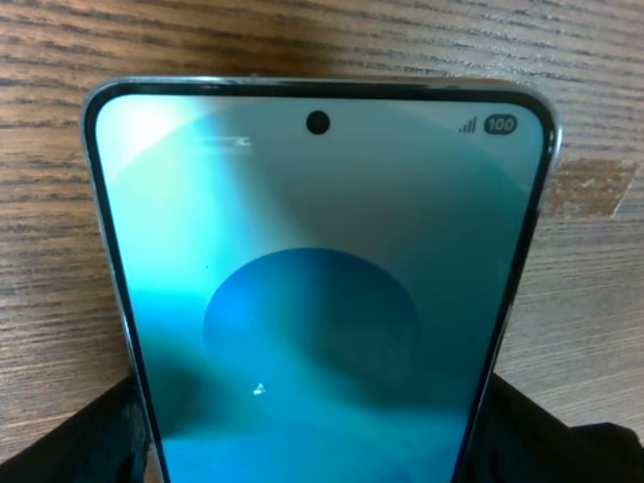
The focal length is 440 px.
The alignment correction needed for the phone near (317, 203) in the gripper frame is 2 mm to the right and 49 mm up.
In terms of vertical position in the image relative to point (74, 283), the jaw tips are further down.
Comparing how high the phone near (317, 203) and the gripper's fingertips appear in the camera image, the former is higher.
